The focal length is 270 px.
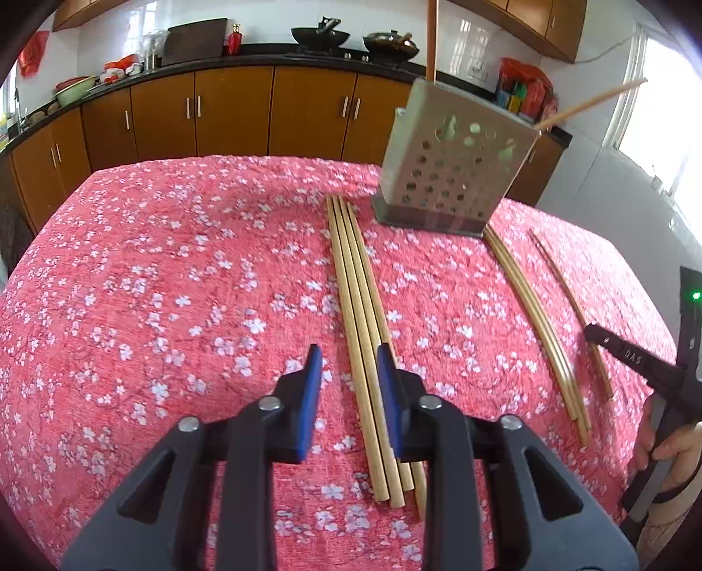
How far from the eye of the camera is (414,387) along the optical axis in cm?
8.6

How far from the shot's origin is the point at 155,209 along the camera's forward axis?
0.677 ft

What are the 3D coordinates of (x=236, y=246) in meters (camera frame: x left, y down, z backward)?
(0.088, -0.031, -0.193)

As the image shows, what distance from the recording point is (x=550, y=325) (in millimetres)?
195

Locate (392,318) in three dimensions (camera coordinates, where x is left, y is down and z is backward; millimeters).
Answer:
(-28, 21, -176)

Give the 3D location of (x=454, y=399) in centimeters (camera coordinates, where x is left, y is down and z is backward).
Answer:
(-6.2, 6.7, -14.2)

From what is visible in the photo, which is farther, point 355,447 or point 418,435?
point 355,447

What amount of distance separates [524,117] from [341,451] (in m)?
2.067

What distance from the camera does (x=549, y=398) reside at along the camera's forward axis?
14.9 centimetres

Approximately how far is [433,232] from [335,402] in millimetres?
194

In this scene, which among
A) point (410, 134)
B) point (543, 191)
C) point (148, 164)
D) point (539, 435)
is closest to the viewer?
point (539, 435)

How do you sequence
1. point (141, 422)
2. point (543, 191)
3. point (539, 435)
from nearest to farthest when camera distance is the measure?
point (141, 422) < point (539, 435) < point (543, 191)

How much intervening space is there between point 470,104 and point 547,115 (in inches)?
72.78

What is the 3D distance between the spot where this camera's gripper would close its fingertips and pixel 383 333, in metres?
0.037

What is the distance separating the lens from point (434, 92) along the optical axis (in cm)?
14.9

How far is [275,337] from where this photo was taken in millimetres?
151

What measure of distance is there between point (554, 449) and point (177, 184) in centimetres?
41.8

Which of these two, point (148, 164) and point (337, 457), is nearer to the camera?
point (337, 457)

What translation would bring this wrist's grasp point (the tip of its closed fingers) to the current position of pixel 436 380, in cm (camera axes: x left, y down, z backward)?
(-5.2, 2.1, -2.0)

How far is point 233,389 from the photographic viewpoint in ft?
0.406

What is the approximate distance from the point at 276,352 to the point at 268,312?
0.028 m

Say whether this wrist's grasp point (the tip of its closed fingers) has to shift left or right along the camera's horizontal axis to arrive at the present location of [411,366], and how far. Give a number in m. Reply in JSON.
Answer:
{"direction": "right", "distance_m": 0.037}

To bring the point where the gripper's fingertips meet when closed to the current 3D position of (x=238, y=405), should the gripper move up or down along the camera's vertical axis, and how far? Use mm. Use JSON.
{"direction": "down", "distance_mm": 25}

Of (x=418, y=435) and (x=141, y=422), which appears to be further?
(x=141, y=422)

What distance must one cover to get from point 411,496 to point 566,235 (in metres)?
0.506

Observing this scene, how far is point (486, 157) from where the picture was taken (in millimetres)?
195

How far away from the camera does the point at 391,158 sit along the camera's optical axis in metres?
0.220
